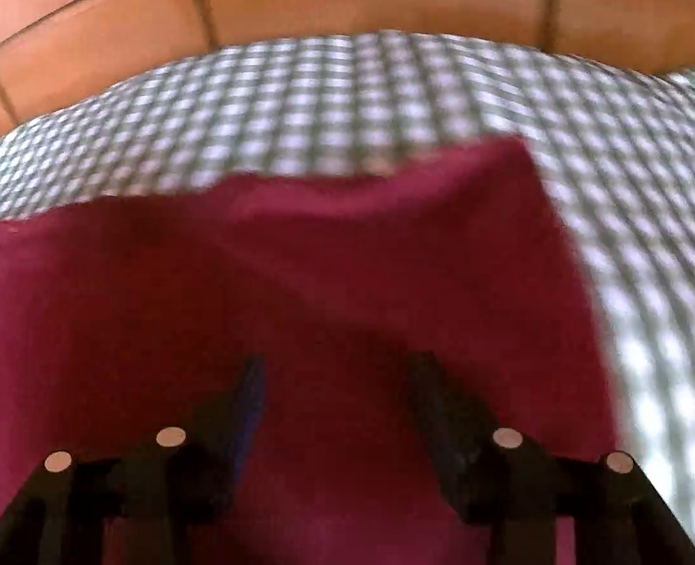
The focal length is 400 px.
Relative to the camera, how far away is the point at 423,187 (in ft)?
0.61

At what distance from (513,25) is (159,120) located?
1.286 feet

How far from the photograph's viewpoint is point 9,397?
139mm

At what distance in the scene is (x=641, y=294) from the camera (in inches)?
6.89

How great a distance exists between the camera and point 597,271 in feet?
0.61

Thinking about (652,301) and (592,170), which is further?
(592,170)

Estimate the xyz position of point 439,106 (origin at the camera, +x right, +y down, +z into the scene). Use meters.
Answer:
(0.071, -0.133, 0.271)

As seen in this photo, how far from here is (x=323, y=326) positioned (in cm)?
14.8

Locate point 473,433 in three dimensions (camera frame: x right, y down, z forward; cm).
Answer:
(2.9, 3.5, 8.2)

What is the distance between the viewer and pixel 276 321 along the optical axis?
0.15 metres

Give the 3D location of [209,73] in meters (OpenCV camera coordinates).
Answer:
(-0.140, -0.211, 0.340)

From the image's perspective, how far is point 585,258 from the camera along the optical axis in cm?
19.2

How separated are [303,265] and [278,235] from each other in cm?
2.5

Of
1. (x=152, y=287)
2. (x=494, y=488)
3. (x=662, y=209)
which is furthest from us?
(x=662, y=209)

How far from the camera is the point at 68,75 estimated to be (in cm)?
37.9

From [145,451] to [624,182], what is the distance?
30.7 cm

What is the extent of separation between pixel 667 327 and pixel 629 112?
0.22m

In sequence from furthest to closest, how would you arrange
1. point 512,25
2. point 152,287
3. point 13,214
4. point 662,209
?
1. point 512,25
2. point 13,214
3. point 662,209
4. point 152,287

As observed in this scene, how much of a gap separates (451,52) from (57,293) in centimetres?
35.7

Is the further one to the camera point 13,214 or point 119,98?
point 119,98

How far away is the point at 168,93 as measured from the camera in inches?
13.26

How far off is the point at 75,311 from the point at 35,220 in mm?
116

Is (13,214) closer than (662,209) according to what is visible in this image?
No
